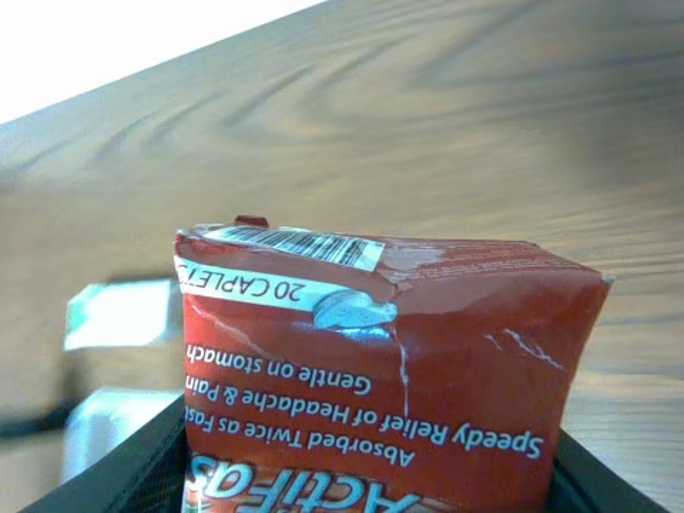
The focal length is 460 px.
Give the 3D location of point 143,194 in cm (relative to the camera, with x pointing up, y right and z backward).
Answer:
(6.8, -21.7, -51.1)

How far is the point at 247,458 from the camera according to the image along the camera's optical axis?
6.9cm

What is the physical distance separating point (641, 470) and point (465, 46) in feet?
1.022

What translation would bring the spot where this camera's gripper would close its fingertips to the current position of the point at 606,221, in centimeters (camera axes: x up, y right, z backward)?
(5.7, 16.8, -19.6)

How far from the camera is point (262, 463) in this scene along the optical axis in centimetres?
6.8

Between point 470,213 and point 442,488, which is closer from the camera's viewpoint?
point 442,488

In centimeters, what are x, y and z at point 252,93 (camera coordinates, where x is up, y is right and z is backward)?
(15.8, -8.6, -45.0)

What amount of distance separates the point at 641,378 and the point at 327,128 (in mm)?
298

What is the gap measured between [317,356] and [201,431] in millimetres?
22

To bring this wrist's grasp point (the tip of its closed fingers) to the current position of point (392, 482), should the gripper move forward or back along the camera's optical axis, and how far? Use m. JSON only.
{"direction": "back", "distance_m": 0.029}

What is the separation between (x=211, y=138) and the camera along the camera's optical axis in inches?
18.49

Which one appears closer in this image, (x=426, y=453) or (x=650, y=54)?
(x=426, y=453)

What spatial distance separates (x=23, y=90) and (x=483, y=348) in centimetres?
67.9

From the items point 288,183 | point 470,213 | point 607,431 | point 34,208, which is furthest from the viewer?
point 34,208

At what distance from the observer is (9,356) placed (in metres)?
0.603

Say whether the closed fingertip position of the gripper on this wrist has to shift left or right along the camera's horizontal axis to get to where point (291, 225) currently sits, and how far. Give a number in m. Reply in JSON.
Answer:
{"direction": "left", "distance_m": 0.046}

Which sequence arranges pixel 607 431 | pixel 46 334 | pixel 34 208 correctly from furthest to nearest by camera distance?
pixel 34 208
pixel 46 334
pixel 607 431

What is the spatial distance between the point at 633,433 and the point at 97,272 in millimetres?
532

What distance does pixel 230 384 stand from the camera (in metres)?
0.069

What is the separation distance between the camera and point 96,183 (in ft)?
1.821

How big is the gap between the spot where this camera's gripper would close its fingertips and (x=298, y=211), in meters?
0.323

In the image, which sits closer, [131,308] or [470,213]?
[470,213]

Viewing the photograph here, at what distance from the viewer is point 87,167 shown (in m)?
0.567

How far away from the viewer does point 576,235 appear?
0.978 ft

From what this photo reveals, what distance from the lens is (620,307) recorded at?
28.1cm

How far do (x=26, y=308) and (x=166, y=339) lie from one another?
263 millimetres

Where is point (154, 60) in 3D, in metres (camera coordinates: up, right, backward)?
(0.214, -0.204, -0.505)
